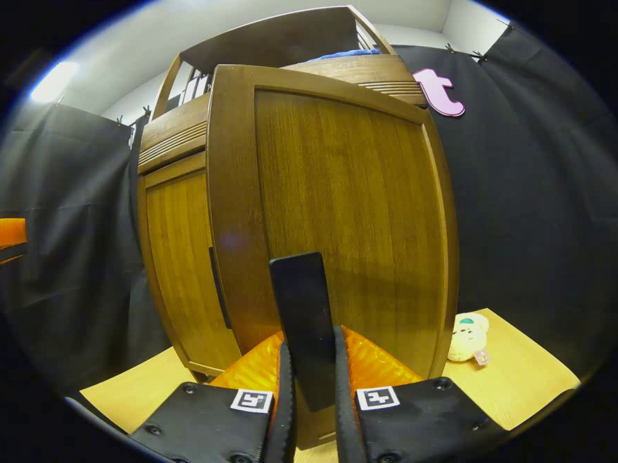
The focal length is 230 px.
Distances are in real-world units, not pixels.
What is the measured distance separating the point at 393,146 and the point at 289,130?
0.105 m

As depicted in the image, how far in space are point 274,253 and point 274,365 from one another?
8.5cm

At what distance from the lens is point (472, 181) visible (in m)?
0.544

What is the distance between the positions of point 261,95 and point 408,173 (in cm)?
16.0

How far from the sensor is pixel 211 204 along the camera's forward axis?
0.130 metres

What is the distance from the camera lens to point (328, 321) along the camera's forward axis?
0.124 metres

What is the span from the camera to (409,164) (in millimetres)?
203

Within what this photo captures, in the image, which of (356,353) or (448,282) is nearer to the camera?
(356,353)

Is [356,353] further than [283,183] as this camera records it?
No

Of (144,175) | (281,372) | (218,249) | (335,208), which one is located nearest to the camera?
(281,372)

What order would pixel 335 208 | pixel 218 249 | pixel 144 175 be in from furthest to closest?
pixel 144 175 > pixel 335 208 > pixel 218 249

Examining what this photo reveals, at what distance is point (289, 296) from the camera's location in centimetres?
11.7

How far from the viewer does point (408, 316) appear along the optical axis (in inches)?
7.77

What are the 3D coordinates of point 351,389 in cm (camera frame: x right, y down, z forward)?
(1.8, 7.7, 7.3)

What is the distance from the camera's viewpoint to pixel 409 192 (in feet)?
0.662

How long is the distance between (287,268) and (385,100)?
218 mm

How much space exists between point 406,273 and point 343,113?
0.181m

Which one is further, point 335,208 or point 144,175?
point 144,175

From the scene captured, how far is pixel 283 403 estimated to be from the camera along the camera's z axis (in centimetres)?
6.4

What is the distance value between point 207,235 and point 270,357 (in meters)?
0.248

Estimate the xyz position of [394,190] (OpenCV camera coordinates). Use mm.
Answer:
(80, -44, 196)

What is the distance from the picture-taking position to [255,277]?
142mm

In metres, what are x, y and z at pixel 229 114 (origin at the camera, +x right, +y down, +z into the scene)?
(-0.058, -0.097, 0.135)
